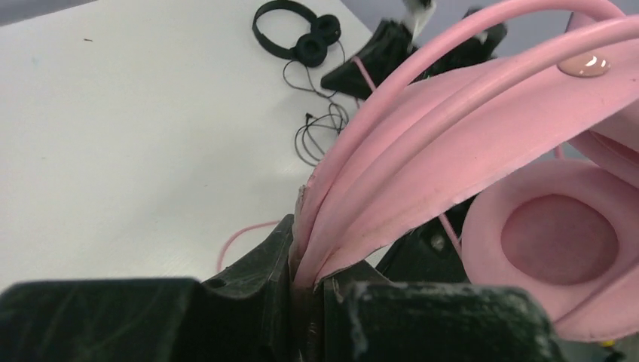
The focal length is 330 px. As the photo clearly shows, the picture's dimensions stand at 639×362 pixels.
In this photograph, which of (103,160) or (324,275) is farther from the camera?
(103,160)

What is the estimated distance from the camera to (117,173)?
0.48 metres

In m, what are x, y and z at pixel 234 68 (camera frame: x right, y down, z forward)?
(-0.175, -0.229, 0.640)

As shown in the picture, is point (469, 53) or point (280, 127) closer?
point (469, 53)

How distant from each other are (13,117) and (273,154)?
0.38 meters

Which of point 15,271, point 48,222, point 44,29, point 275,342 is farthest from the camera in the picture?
point 44,29

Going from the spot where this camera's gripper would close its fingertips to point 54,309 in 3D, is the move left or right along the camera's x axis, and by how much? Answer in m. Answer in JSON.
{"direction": "left", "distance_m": 0.022}

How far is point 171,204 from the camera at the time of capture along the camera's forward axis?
498 mm

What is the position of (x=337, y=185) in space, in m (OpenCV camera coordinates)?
(0.004, 0.000, 0.100)

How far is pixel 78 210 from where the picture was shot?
0.45 metres

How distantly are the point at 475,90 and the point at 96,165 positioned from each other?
21.47 inches

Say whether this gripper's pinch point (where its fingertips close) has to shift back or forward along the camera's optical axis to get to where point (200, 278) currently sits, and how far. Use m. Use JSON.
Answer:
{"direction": "forward", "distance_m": 0.325}

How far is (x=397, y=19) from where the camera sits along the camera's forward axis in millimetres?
827

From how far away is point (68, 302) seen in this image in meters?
0.03

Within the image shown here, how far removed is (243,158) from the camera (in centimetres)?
57.3

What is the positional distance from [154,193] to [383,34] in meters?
0.40

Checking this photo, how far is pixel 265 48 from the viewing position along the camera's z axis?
68.6 centimetres

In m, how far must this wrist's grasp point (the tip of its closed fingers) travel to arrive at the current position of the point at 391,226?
0.07

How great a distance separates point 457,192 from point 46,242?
1.726ft

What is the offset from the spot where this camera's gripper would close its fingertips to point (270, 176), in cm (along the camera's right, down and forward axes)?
(-8.9, -3.1, 43.0)

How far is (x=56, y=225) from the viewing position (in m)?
0.43

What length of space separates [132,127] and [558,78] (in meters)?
0.57

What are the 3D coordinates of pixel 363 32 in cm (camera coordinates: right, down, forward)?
(10.1, -38.9, 83.4)

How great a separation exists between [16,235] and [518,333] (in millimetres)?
563

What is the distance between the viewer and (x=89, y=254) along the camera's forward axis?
17.08 inches

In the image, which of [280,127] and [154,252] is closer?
[154,252]

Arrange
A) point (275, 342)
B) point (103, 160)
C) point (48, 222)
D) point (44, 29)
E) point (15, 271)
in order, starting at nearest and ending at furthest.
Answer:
point (275, 342) < point (15, 271) < point (48, 222) < point (103, 160) < point (44, 29)
